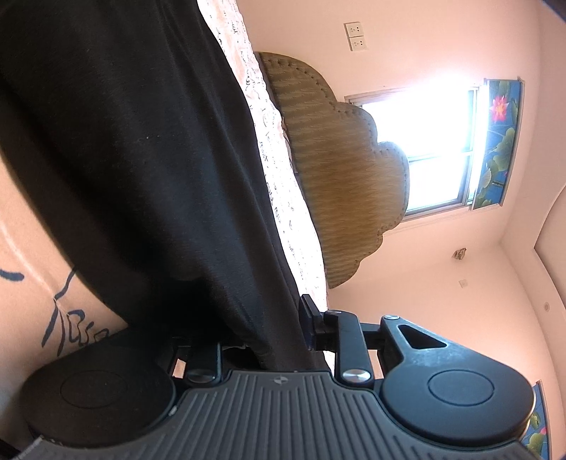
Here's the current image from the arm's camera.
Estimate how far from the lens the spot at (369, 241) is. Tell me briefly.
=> The spot at (369, 241) has a depth from the camera of 2.21 meters.
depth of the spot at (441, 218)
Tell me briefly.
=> From the viewpoint of this photo, the spot at (441, 218) is 2.09 meters away.
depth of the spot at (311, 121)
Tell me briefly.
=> The z-distance from the camera to the spot at (311, 121) is 1.42 meters.
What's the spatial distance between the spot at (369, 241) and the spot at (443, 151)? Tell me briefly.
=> Between the spot at (369, 241) and the spot at (443, 151), the distance is 1.01 meters.
